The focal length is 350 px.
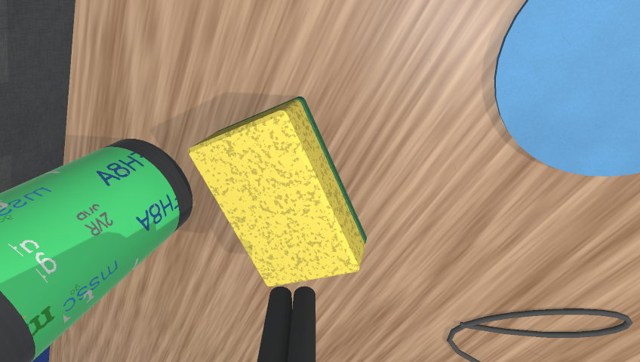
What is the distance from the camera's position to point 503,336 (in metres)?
0.213

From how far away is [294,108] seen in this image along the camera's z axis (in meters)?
0.163

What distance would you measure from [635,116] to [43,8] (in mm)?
616

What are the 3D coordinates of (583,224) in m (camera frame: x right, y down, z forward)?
(0.130, 0.021, 0.170)

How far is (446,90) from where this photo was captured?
15.9 cm

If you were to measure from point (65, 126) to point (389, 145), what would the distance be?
63.9cm

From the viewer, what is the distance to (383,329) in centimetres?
23.7

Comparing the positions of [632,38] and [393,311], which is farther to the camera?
[393,311]

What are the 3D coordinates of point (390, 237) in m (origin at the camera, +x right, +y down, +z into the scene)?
(0.041, 0.033, 0.203)

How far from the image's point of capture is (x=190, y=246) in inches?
9.88

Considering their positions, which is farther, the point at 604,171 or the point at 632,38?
the point at 604,171

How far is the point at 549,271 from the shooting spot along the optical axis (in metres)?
0.186

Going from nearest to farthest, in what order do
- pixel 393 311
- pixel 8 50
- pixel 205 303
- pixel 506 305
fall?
pixel 506 305, pixel 393 311, pixel 205 303, pixel 8 50

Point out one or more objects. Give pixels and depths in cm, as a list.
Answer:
- bottle (81, 237): 15.7 cm
- coaster (573, 84): 14.2 cm
- sponge (283, 195): 17.2 cm

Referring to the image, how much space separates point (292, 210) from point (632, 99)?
0.152m

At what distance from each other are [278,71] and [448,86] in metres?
0.083

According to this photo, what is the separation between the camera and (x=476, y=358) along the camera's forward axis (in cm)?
22.7

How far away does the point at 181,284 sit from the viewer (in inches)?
10.77
